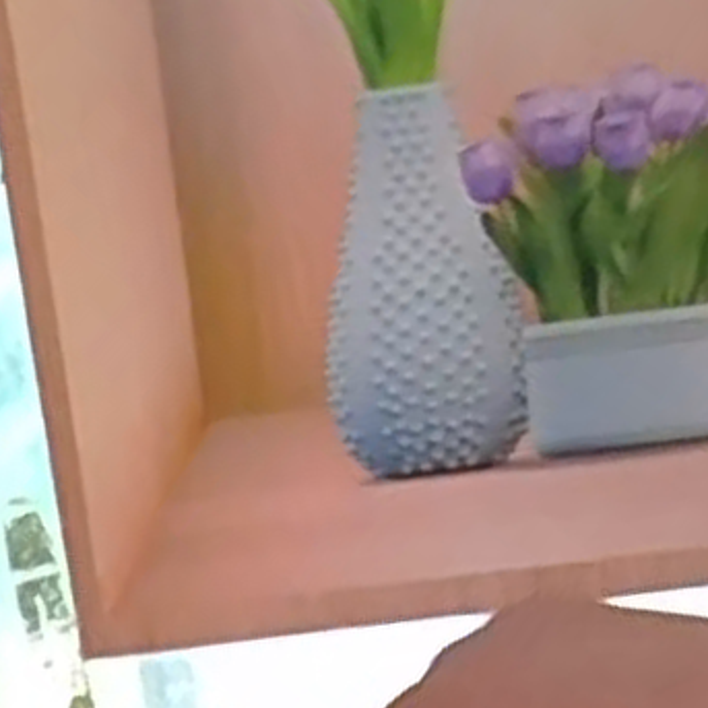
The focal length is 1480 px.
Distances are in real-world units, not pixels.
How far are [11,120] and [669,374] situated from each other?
21.4cm

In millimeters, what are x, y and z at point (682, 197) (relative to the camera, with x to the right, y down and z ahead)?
(97, -47, 446)

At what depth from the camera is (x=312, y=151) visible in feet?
1.430

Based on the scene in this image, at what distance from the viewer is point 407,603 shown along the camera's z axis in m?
0.484

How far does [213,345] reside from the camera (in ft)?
1.472

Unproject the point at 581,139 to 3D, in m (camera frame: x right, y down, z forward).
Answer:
(0.067, -0.063, 0.440)

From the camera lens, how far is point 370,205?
44.3cm

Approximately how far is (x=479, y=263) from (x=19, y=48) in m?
0.152

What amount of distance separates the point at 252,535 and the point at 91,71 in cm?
15.3

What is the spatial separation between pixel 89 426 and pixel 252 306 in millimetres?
62

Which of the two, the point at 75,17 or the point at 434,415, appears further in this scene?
the point at 434,415

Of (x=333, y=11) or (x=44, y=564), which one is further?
(x=44, y=564)

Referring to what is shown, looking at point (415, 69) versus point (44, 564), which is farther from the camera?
point (44, 564)

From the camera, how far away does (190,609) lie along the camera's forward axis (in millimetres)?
473

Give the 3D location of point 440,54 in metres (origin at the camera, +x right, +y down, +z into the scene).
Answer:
(0.025, -0.087, 0.431)

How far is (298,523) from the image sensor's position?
1.540ft

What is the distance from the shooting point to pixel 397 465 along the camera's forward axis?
0.467m

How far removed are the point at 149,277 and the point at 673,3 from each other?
0.573ft

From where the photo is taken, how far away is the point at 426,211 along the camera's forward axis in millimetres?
446

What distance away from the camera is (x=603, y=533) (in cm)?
47.6
